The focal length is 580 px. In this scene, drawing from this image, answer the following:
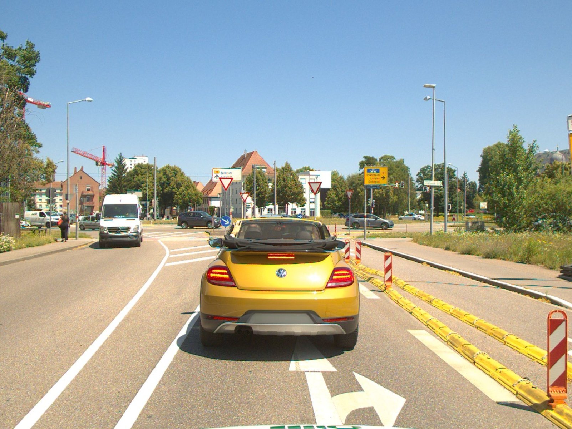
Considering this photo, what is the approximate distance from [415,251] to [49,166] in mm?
33559

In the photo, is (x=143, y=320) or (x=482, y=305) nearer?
(x=143, y=320)

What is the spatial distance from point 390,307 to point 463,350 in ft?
10.3

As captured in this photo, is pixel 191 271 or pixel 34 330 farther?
pixel 191 271

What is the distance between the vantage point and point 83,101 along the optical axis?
45.2 m

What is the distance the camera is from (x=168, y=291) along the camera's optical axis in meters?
11.6

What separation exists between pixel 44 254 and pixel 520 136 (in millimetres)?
26465

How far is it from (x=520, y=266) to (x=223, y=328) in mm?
12209

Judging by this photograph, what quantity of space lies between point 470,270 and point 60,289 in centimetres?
1022

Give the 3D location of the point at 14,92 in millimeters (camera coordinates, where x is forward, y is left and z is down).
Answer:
(27761, 13075, -5595)

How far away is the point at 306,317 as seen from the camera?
592 cm

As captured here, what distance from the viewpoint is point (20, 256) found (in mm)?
21251

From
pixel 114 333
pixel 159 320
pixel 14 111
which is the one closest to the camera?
pixel 114 333

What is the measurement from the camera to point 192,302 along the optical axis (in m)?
9.85

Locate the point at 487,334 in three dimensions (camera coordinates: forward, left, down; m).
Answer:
(7.49, -2.61, 1.48)

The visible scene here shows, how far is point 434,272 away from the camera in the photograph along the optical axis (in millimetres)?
15798

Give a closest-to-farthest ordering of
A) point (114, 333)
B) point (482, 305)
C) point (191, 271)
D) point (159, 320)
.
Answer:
1. point (114, 333)
2. point (159, 320)
3. point (482, 305)
4. point (191, 271)

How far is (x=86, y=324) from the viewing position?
8.14 m

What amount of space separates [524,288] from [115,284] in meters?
8.77

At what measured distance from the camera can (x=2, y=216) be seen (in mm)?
25938

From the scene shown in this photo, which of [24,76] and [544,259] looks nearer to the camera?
[544,259]

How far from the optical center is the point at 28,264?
19.3 m

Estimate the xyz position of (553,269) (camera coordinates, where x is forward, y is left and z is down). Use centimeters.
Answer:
(1487, -688, 135)
